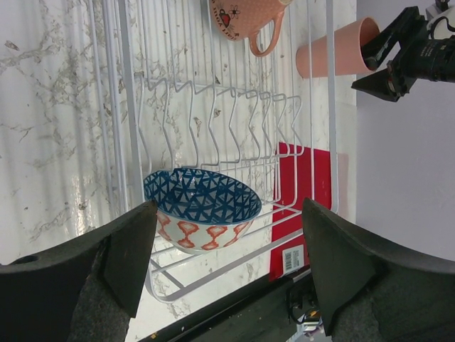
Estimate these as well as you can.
Prompt: Should a planner that only sees the left half of the picture be able to grasp the tall pink cup?
Options: no | yes
Response: no

Prompt: Would packing the tall pink cup away shrink the tally of items left of the gripper in the camera's view?
Options: no | yes
Response: no

